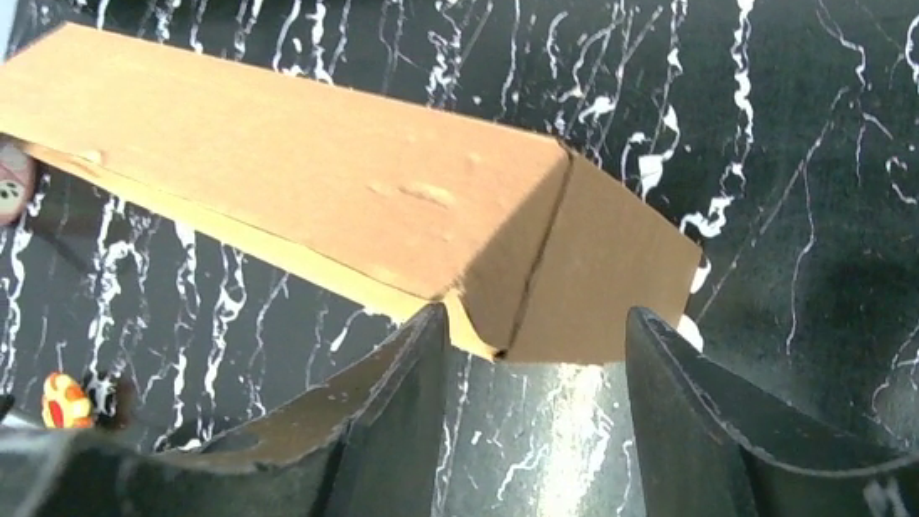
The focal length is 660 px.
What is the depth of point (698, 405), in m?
0.09
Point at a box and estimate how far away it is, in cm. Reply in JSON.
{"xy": [399, 205], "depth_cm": 17.1}
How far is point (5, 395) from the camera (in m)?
0.54
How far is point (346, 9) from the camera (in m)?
0.46
